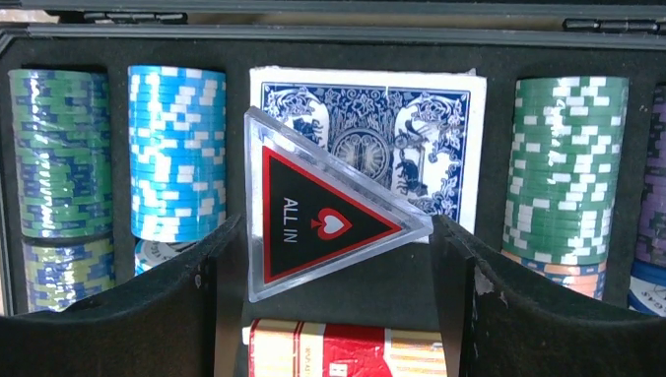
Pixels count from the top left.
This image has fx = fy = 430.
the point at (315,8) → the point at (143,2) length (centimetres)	6.8
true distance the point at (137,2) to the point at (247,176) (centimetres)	8.8
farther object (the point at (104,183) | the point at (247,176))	point at (104,183)
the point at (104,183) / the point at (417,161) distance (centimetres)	13.2
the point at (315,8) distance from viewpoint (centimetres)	16.1
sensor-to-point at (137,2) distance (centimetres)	16.7
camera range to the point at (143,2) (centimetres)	16.7
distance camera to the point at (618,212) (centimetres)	16.3
